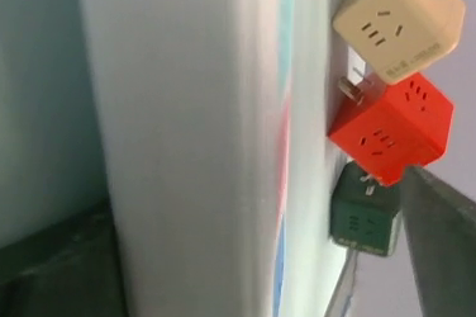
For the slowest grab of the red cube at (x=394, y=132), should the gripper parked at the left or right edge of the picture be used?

left

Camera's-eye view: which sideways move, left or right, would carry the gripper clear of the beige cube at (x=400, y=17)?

left

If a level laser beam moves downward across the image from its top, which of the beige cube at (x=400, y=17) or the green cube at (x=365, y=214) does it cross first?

the beige cube

